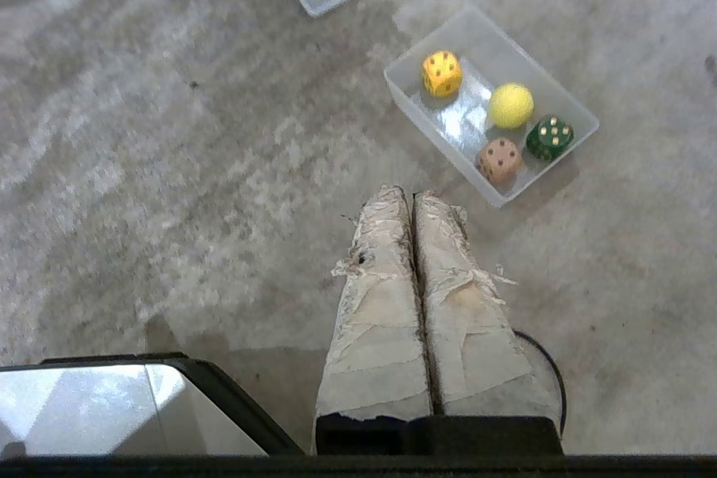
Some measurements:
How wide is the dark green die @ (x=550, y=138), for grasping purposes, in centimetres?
5.6cm
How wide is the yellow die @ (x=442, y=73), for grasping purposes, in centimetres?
6.2cm
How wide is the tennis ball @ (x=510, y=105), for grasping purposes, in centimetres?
6.4cm
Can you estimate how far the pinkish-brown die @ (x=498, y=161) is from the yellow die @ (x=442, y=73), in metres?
0.162m
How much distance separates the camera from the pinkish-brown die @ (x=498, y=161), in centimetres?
63.1cm
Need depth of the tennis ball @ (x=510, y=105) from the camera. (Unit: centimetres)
64.2cm
